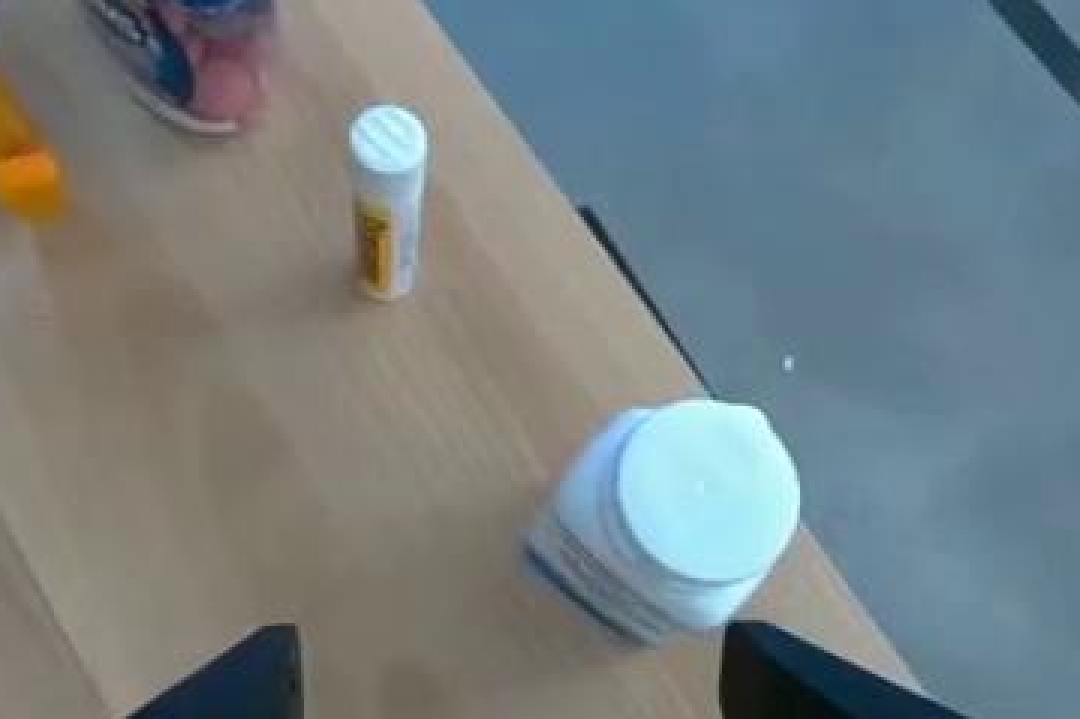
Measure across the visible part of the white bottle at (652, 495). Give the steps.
Physical span: about 4.7 cm
Opposite edges: (591, 447), (760, 582)
Span in pixels = sqrt((760 - 591)^2 + (582 - 447)^2) = 216 px
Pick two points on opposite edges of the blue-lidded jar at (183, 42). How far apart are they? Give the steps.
Physical span: about 4.6 cm
Opposite edges: (109, 42), (272, 42)
Span in pixels = 272 - 109 = 163 px
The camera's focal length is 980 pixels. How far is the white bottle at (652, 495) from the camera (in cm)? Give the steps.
Depth = focal length * physical span / span in pixels = 980 * 4.7 / 216 = 21.3 cm
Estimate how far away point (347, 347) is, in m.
0.291
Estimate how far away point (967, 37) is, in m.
1.538
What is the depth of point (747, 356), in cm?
138.4
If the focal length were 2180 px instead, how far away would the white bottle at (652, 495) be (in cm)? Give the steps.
Depth = focal length * physical span / span in pixels = 2180 * 4.7 / 216 = 47.4 cm
